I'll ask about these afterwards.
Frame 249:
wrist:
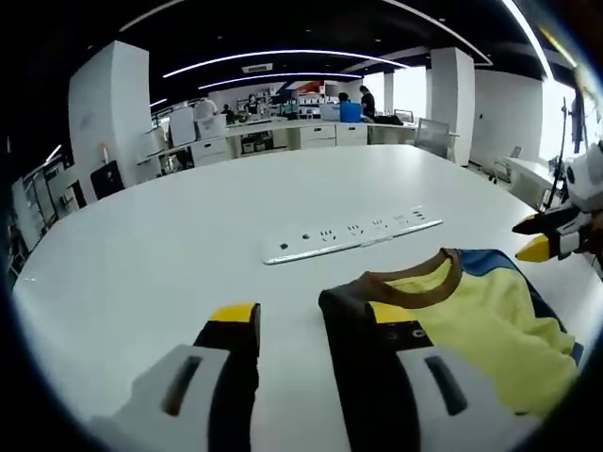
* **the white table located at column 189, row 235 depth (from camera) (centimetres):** 29.7
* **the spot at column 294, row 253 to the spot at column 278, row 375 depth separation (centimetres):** 12.9
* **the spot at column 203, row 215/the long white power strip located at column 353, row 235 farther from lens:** spot at column 203, row 215
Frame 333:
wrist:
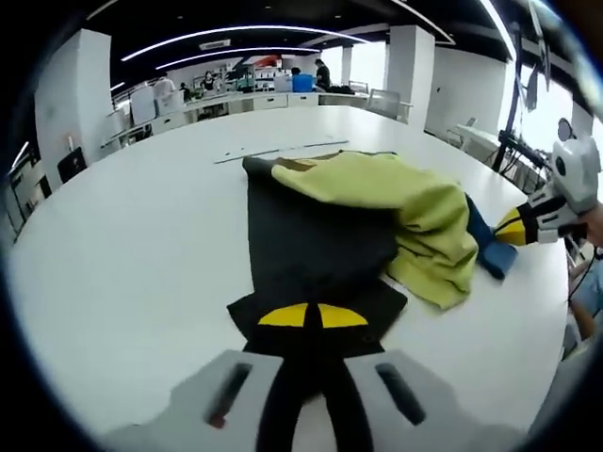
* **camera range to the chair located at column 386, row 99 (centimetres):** 229.0
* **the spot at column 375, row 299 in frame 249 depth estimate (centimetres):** 18.1
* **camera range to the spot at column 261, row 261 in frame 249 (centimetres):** 24.5
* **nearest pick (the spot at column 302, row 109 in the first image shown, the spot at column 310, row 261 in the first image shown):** spot at column 310, row 261 in the first image shown
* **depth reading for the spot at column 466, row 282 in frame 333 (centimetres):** 12.2
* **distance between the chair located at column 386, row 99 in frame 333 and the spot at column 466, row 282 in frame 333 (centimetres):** 297.4
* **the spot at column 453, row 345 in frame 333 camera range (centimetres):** 10.0
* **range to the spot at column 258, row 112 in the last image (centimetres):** 75.6
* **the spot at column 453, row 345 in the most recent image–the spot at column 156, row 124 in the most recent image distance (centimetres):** 238.6
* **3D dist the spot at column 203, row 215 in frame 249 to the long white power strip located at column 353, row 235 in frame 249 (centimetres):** 28.5
